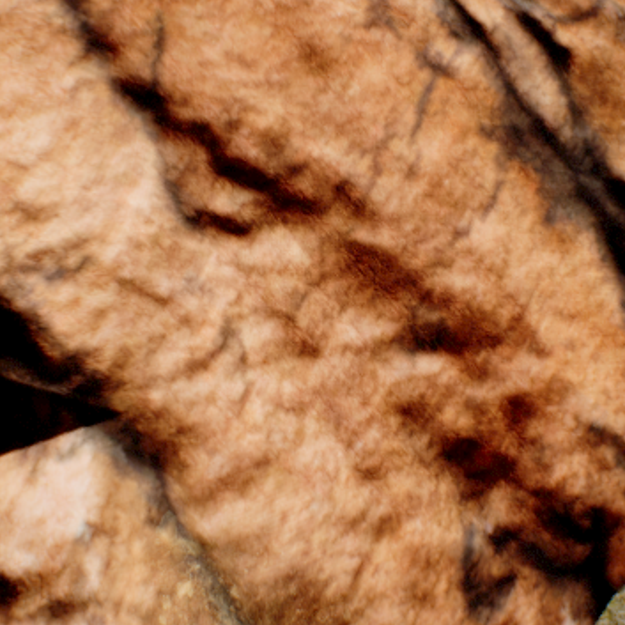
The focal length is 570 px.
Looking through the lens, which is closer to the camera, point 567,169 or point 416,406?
point 416,406

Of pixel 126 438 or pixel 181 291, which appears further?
pixel 181 291

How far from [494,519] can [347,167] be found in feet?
9.55

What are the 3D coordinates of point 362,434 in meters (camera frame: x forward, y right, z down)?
(4.05, 0.35, 0.85)

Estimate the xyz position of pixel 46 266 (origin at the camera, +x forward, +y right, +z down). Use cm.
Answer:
(333, -155, -28)

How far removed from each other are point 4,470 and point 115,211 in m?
1.61

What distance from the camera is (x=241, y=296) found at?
381cm

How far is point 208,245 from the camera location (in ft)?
12.3

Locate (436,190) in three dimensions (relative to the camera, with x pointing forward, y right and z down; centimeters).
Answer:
(436, 97, -96)

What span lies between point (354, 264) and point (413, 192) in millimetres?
751

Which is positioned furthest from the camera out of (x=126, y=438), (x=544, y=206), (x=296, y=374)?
(x=544, y=206)

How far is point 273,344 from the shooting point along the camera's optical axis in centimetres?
386

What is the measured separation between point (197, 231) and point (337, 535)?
224cm

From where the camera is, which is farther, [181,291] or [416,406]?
[416,406]

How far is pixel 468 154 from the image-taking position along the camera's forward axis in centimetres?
445

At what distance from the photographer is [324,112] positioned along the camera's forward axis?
4.13 m

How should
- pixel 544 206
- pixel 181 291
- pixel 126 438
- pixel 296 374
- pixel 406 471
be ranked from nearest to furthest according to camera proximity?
pixel 126 438, pixel 181 291, pixel 296 374, pixel 406 471, pixel 544 206

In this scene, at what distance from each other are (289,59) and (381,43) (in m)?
0.77

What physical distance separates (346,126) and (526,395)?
100 inches

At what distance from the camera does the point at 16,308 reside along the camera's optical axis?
3247 millimetres

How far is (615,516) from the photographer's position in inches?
186

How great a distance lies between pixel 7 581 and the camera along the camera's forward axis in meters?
2.80

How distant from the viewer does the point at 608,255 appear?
4.80 metres
